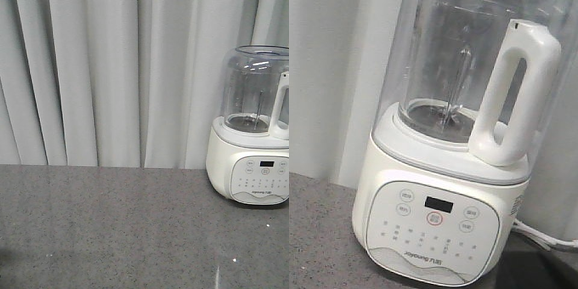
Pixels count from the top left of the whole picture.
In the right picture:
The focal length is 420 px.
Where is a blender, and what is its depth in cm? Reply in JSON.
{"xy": [448, 210], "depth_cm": 46.5}
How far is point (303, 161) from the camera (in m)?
0.702
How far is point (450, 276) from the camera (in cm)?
50.6
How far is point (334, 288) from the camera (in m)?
0.508
